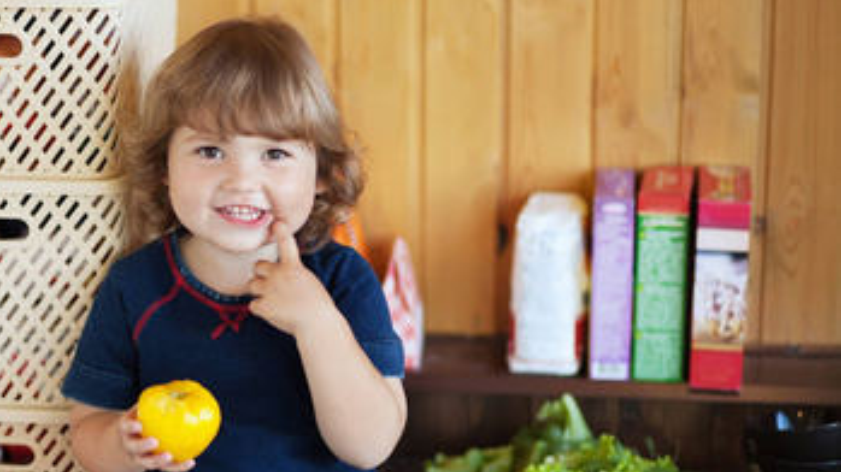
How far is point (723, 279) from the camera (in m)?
2.078
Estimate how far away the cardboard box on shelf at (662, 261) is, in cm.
209.7
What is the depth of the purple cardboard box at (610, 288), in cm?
210.1
